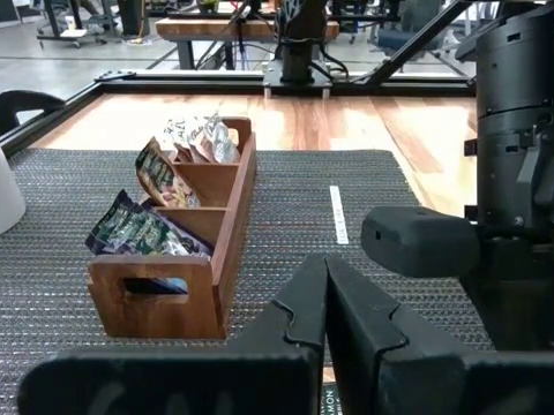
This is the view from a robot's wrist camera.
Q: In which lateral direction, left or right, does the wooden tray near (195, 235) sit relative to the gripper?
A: left
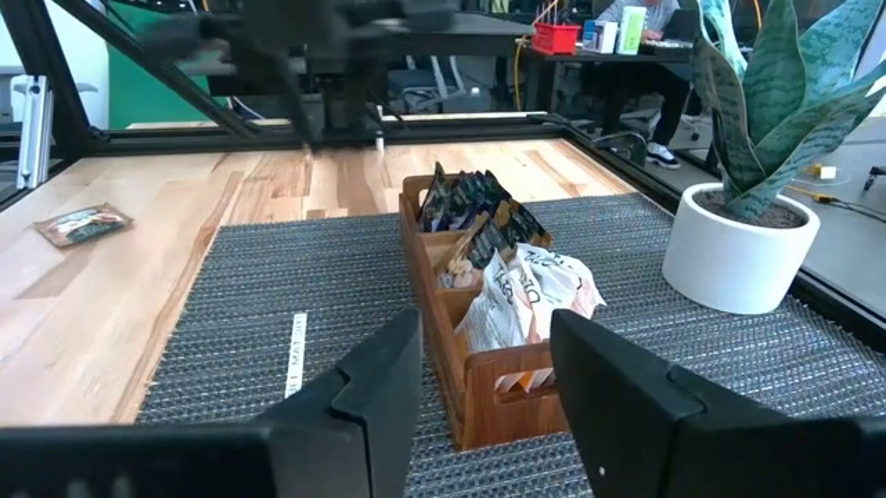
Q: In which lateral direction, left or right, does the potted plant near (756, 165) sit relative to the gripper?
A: right
